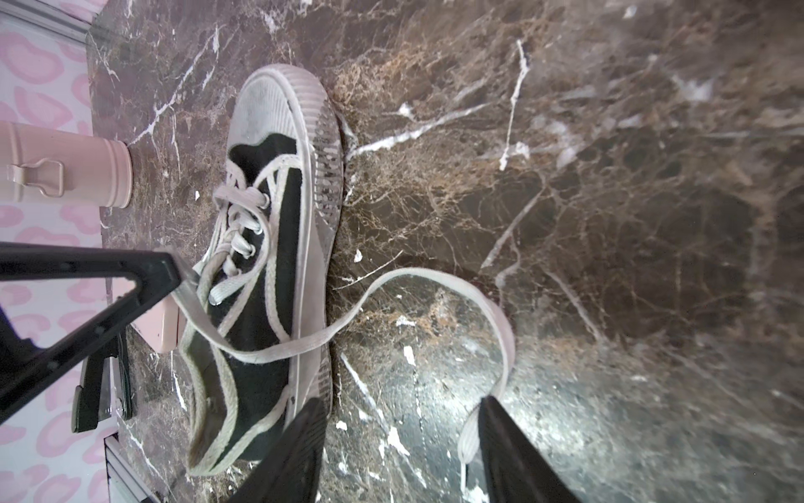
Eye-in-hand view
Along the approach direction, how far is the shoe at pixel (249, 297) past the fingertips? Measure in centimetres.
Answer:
7.0 cm.
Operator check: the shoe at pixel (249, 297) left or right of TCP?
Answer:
Left, no doubt.
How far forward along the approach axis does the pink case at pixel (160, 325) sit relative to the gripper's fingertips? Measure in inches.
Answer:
Around 7.1 in forward.
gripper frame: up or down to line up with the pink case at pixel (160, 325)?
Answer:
Shift down.
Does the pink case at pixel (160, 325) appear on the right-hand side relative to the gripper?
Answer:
no
